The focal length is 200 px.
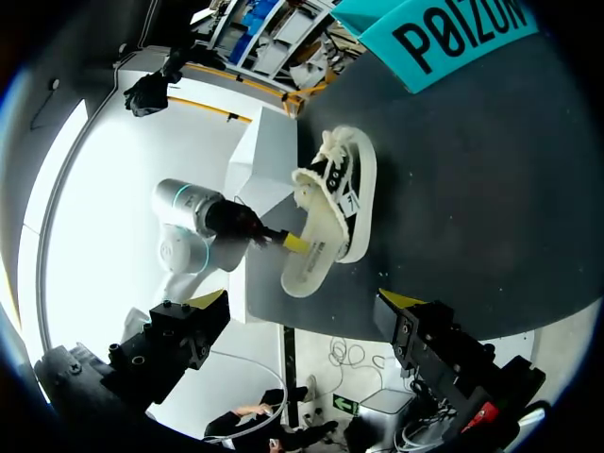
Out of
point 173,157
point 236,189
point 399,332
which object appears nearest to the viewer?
point 399,332

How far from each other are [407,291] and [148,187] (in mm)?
1826

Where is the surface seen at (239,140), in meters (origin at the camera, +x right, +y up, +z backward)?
(-0.650, 0.850, -1.823)

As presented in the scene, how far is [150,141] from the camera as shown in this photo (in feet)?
4.36

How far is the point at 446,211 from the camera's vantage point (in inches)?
8.50

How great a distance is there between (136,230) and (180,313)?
65.91 inches

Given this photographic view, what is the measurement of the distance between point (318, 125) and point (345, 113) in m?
0.11

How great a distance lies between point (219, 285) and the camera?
1.51m

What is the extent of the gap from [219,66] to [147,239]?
178.6 centimetres

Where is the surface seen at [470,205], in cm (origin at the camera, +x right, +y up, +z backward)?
(21.2, 2.4, -18.7)

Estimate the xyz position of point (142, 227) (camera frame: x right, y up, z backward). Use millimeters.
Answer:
(-1272, -29, -1207)

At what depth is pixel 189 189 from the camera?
0.35 m

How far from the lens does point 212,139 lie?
1679 mm

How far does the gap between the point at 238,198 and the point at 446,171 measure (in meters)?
0.55

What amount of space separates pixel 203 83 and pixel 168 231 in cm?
216.8

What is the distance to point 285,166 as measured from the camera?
0.56 metres

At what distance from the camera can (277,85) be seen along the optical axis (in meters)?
2.02

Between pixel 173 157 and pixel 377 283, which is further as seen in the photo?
pixel 173 157

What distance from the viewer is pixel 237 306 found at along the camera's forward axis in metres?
1.31

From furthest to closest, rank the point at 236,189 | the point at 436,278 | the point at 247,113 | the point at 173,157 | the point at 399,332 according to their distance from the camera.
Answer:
1. the point at 247,113
2. the point at 173,157
3. the point at 236,189
4. the point at 436,278
5. the point at 399,332

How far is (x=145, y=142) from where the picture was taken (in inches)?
51.19

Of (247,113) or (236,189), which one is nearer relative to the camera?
(236,189)
